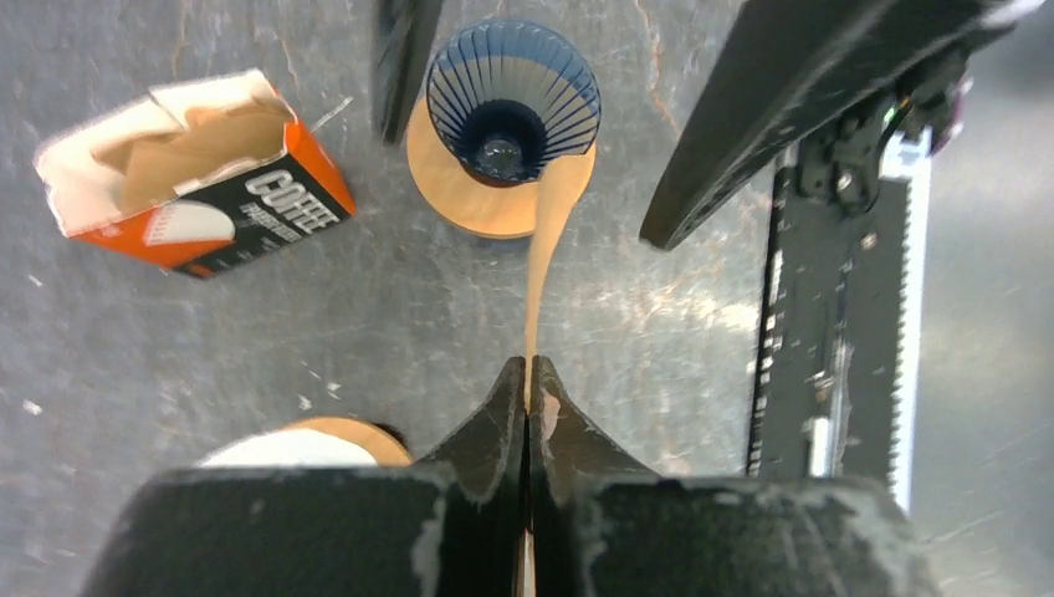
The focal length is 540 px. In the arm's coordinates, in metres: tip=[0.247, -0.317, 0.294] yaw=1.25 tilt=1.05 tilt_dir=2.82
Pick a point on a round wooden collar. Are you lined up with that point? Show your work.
Round wooden collar: pixel (489, 210)
Spot straight below the gripper: (532, 382)
Offset right in the picture ≈ -0.026 m
Offset up in the picture ≈ 0.104 m
Picture right, in the arm's axes = (cos(yaw), sin(yaw)) = (cos(1.25), sin(1.25)) = (0.315, 0.949)
Picture up, in the arm's axes = (-sin(yaw), cos(yaw)) = (-0.949, 0.315)
Move = offset right × picture right + offset up × picture up = -0.026 × (0.315, 0.949) + 0.104 × (-0.949, 0.315) = (-0.107, 0.008) m
Goal = tip + move = (0.247, -0.317) + (-0.107, 0.008) = (0.140, -0.309) m
Length of the move = √((-0.107)² + 0.008²) = 0.107 m
Lined up (within 0.02 m)? 0.107 ≥ 0.02, so no
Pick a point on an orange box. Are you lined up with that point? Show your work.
Orange box: pixel (210, 133)
Spot straight below the gripper: (532, 382)
Offset right in the picture ≈ -0.199 m
Offset up in the picture ≈ 0.151 m
Picture right, in the arm's axes = (cos(yaw), sin(yaw)) = (cos(1.25), sin(1.25)) = (0.315, 0.949)
Picture up, in the arm's axes = (-sin(yaw), cos(yaw)) = (-0.949, 0.315)
Move = offset right × picture right + offset up × picture up = -0.199 × (0.315, 0.949) + 0.151 × (-0.949, 0.315) = (-0.206, -0.141) m
Goal = tip + move = (0.247, -0.317) + (-0.206, -0.141) = (0.041, -0.458) m
Length of the move = √((-0.206)² + (-0.141)²) = 0.250 m
Lined up (within 0.02 m)? 0.250 ≥ 0.02, so no
